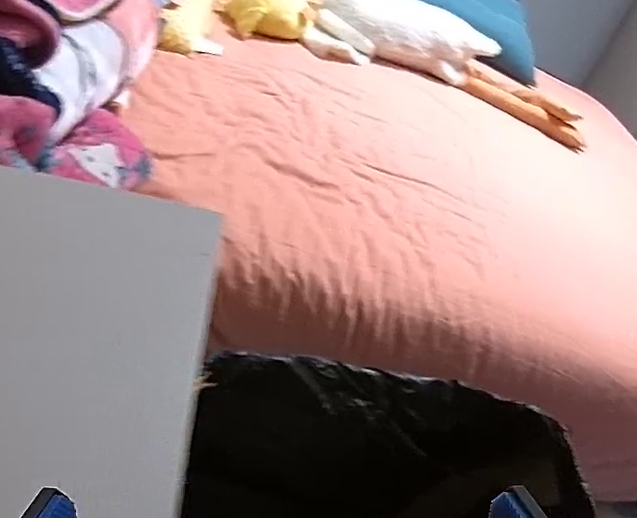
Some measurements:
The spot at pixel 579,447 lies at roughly 0.99 meters from the camera.
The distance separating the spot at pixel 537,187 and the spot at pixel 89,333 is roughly 1.17 meters.
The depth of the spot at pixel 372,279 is 0.83 meters.
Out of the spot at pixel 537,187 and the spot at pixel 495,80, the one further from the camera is the spot at pixel 495,80.
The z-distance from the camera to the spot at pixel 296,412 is 0.41 meters.
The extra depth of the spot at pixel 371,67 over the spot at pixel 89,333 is 1.13 meters.
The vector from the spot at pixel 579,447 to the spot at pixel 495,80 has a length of 1.08 meters.
